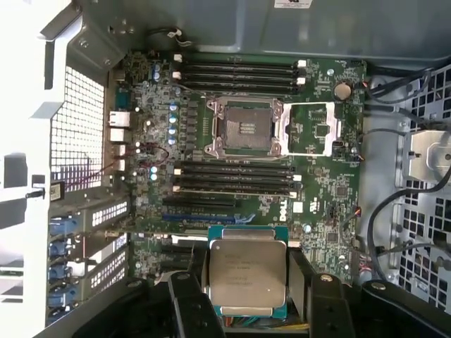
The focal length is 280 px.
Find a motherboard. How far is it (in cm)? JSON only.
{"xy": [244, 139], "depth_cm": 34.5}
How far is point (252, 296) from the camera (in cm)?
15.5
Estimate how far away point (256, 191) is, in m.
0.349
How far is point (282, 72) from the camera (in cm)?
34.0
